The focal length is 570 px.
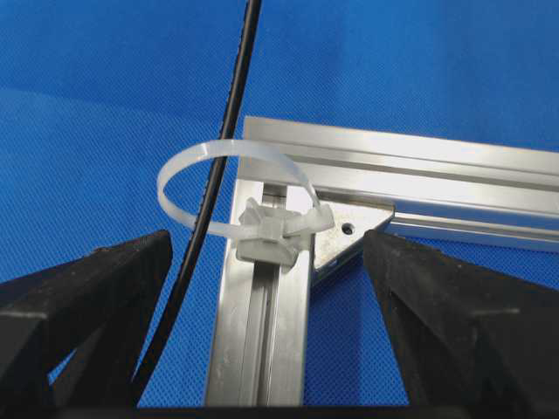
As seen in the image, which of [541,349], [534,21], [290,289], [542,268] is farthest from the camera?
[534,21]

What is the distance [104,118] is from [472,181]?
0.149 meters

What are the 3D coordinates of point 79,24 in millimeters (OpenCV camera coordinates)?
(-90, -88, 259)

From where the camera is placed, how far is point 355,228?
0.640ft

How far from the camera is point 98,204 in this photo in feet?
0.715

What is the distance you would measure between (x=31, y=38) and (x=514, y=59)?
22.3 centimetres

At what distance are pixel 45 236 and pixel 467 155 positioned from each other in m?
0.157

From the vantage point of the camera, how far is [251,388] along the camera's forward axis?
166 millimetres

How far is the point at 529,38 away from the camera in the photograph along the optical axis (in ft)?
0.910

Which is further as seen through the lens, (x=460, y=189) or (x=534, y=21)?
(x=534, y=21)

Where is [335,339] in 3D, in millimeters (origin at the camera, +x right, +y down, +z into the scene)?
(21, 43, 200)

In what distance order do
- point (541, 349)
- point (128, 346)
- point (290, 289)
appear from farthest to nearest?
point (290, 289)
point (128, 346)
point (541, 349)

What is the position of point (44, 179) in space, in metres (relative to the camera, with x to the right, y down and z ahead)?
(-0.090, -0.015, 0.221)

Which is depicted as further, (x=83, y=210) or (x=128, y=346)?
(x=83, y=210)

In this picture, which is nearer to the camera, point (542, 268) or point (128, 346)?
point (128, 346)

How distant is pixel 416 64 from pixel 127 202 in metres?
0.146

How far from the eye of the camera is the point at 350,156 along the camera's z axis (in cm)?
20.4

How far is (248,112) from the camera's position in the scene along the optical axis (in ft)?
0.798

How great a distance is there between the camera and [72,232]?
0.212 meters

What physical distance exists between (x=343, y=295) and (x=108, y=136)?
11.5 centimetres

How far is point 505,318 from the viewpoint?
9.0 cm

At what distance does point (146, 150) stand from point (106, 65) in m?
0.049

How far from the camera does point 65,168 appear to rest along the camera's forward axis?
22.4cm
